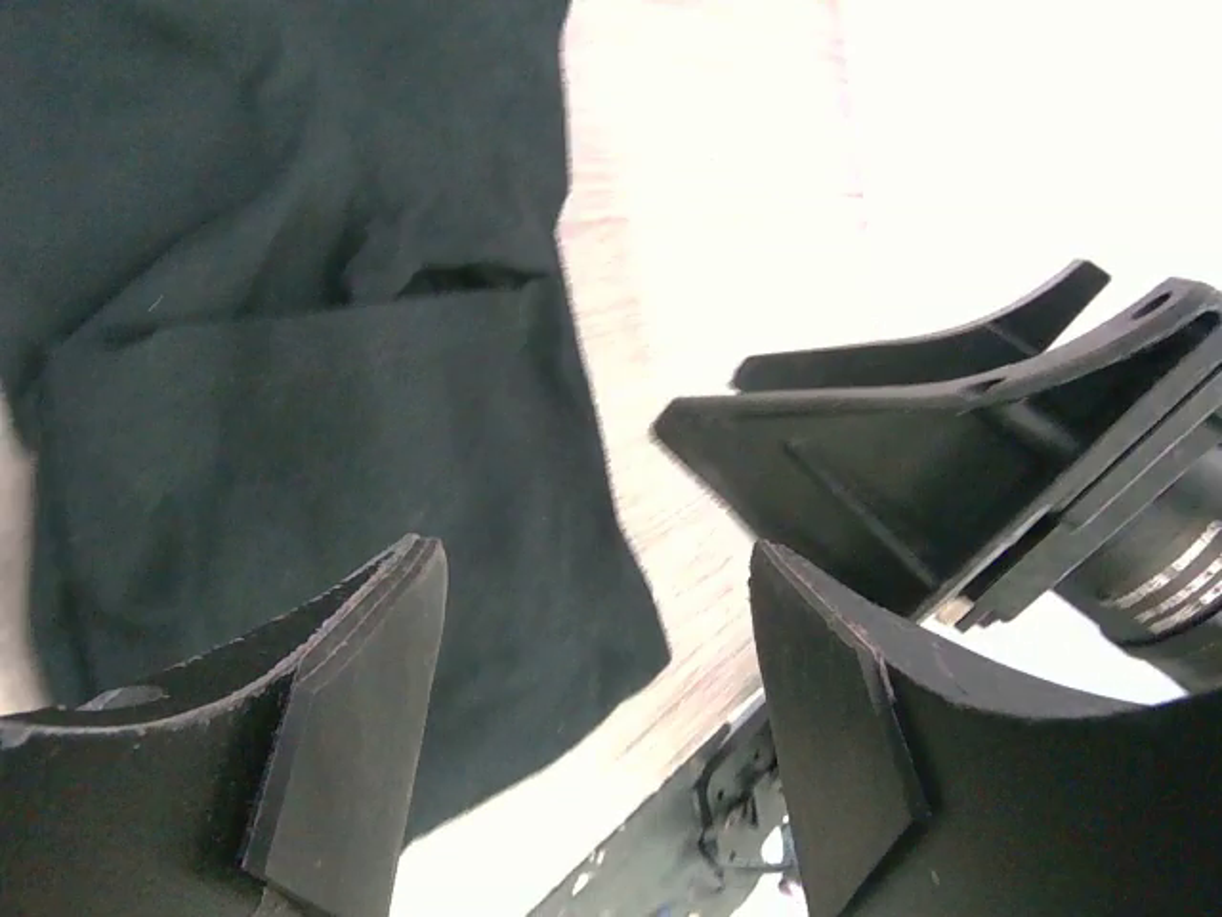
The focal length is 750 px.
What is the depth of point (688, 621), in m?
0.407
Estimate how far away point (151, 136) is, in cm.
21.4
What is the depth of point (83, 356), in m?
0.200
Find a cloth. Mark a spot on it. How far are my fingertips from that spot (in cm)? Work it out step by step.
Where the fingertips would meet: at (596, 554), depth ~ 14.9 cm
Cloth: at (291, 339), depth ~ 24.3 cm
Ahead = object depth - fingertip depth = 24.3 - 14.9 = 9.4 cm
Right of the fingertips ~ -10.2 cm
Down from the fingertips ~ -5.8 cm
Total distance = sqrt(ahead**2 + right**2 + down**2) = sqrt(9.4**2 + (-10.2)**2 + (-5.8)**2) = 15.0 cm
